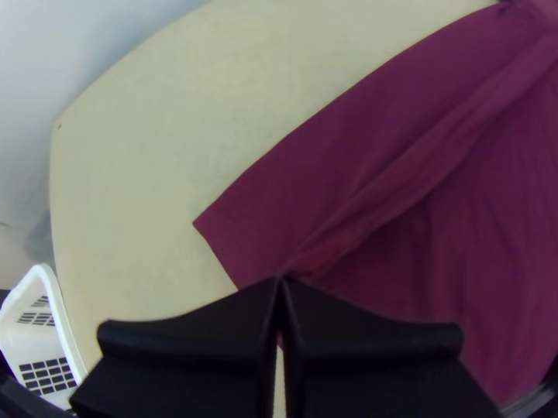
From this vantage point, how far off is the cloth @ x=359, y=169?
[A] 18.0 cm
[B] 37.0 cm
[C] 76.2 cm
[D] 8.7 cm
Answer: [A] 18.0 cm
Need depth of the point at x=144, y=246 from the camera.
[A] 38.9 cm
[B] 21.3 cm
Answer: [B] 21.3 cm
Tell me the distance from the viewpoint to the point at x=67, y=238.
[A] 11.8 cm
[B] 24.3 cm
Answer: [B] 24.3 cm
